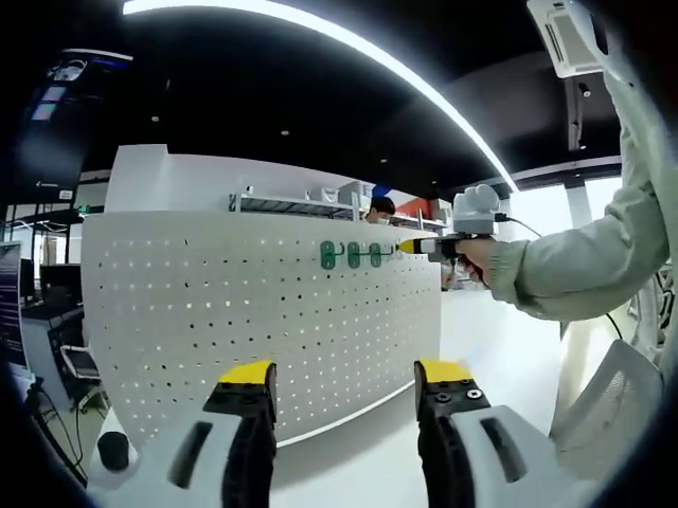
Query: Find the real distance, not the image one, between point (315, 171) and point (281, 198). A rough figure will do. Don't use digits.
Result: one hundred ten centimetres
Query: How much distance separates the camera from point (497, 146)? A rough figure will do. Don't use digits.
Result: two hundred seventy-seven centimetres
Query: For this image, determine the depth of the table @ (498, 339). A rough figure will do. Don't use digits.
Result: sixty-three centimetres
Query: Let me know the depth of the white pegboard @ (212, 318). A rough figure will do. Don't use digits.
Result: twenty-four centimetres
